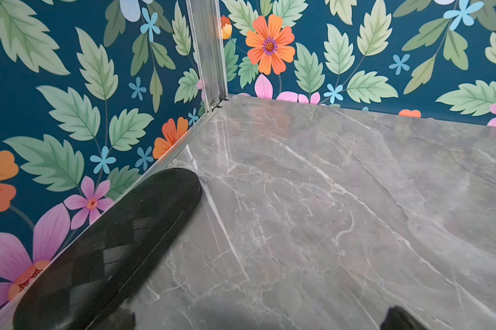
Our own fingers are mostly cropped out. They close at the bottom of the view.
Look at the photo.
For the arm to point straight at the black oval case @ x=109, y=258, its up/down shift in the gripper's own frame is 0.04 m down.
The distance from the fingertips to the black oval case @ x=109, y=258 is 0.14 m.
